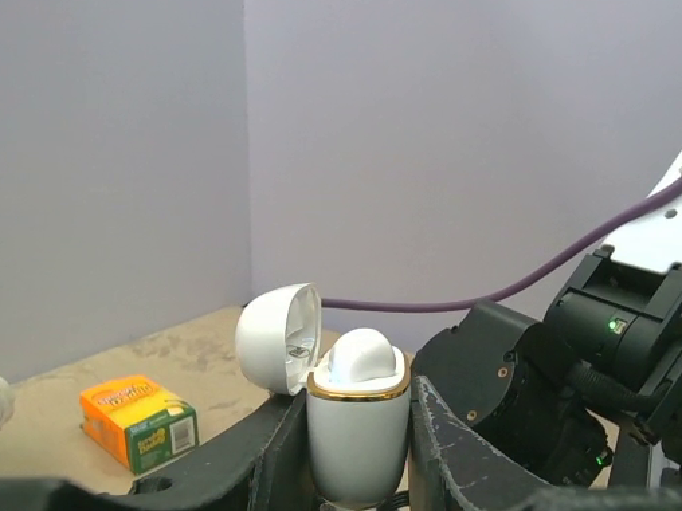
From the wrist camera view, how far is the charging case located at (357, 385) from the fingertips (inches)?
1.8 inches

